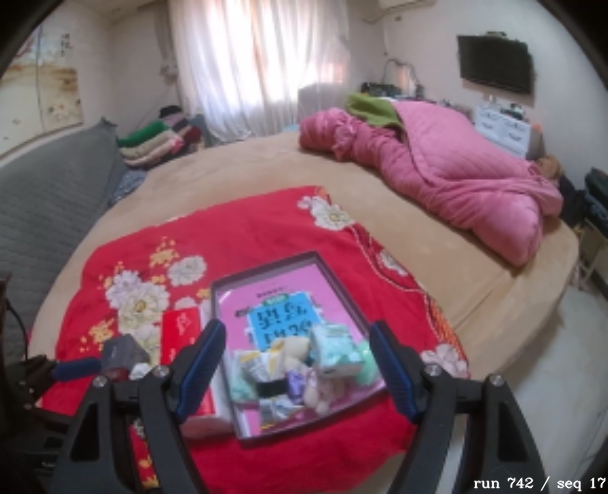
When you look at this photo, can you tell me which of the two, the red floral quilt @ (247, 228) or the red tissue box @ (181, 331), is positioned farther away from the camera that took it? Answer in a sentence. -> It's the red floral quilt.
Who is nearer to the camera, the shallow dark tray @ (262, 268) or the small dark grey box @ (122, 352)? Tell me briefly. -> The small dark grey box, it seems.
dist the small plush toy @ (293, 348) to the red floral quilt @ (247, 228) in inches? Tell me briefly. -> About 16.0 inches apart.
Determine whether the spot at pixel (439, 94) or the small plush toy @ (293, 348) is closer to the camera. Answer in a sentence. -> The small plush toy @ (293, 348) is closer.
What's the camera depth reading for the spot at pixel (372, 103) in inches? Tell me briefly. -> About 36.0 inches from the camera.
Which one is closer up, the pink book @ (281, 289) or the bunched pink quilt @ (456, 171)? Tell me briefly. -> Going with the pink book.
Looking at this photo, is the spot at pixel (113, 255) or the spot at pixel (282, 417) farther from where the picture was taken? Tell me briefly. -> the spot at pixel (113, 255)
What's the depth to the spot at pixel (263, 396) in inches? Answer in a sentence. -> That's 9.7 inches.
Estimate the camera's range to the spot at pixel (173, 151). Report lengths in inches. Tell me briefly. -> About 63.3 inches from the camera.
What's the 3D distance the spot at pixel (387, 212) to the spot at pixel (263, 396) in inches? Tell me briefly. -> Estimated: 22.7 inches.
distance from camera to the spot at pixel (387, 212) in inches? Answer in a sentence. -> The camera is 25.1 inches from the spot at pixel (387, 212).
